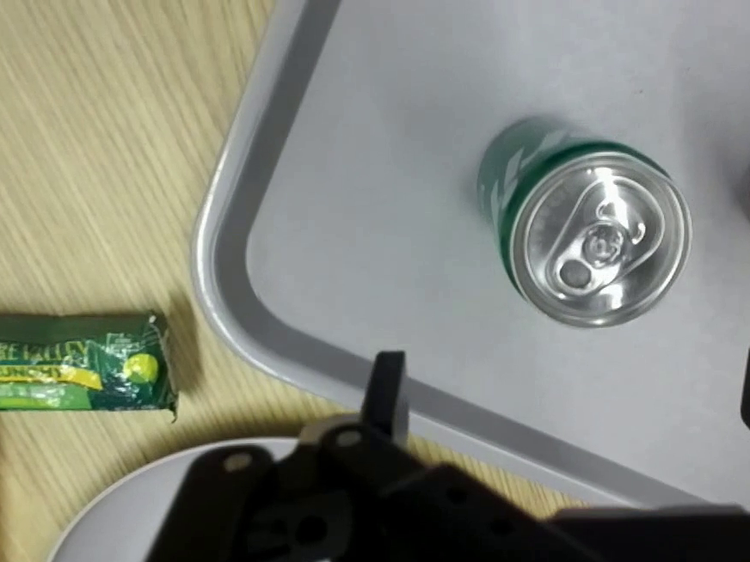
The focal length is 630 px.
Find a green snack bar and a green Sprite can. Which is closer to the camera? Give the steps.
Green snack bar: pixel (22, 362), depth ~ 27.4 cm
Green Sprite can: pixel (580, 200), depth ~ 18.4 cm
Compare the depths: 18.4 < 27.4
Closer: green Sprite can
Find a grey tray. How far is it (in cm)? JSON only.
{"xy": [347, 269], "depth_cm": 29.3}
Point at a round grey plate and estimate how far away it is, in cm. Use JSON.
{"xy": [102, 548], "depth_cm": 33.3}
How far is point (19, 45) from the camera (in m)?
0.26
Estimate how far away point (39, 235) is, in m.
0.28
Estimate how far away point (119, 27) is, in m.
0.26
